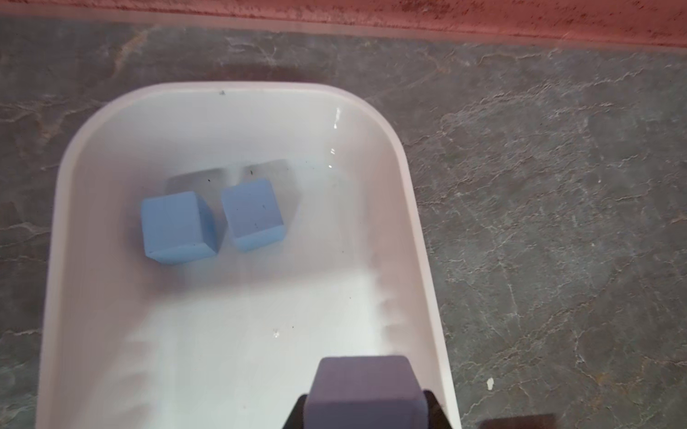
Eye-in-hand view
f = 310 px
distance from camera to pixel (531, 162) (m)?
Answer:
0.269 metres
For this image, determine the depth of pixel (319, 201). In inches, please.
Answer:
8.8 inches
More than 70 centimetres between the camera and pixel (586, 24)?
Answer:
nope
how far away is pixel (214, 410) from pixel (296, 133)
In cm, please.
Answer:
16.0 centimetres
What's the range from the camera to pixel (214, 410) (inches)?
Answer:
7.0 inches
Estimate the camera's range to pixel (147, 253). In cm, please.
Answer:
17.2 centimetres
